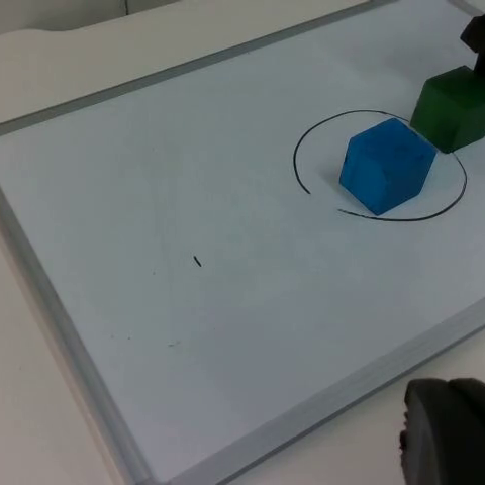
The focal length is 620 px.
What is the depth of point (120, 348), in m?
0.43
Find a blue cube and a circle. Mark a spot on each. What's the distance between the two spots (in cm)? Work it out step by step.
Blue cube: at (388, 159), depth ≈ 48.0 cm
Circle: at (447, 182), depth ≈ 53.9 cm
Difference across the image ≈ 6.8 cm
Depth difference = 53.9 - 48.0 = 5.9 cm
Distance = √(difference across the image² + depth difference²) = √(6.8² + 5.9²) = 9.0 cm
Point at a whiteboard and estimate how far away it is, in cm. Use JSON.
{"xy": [229, 310], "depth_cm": 45.2}
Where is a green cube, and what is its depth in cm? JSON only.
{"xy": [458, 105], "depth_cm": 52.1}
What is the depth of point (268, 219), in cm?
51.0
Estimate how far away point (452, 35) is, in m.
0.69
